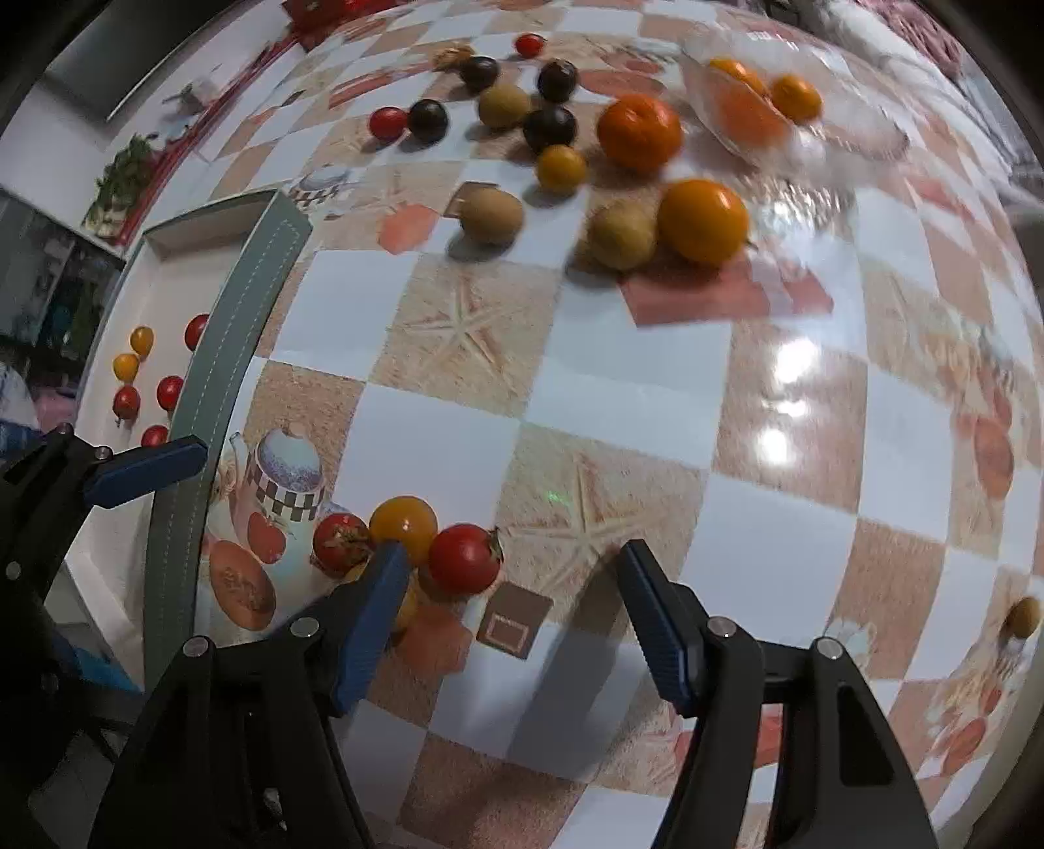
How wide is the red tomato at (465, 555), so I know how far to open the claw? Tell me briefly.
It measures about 23 millimetres.

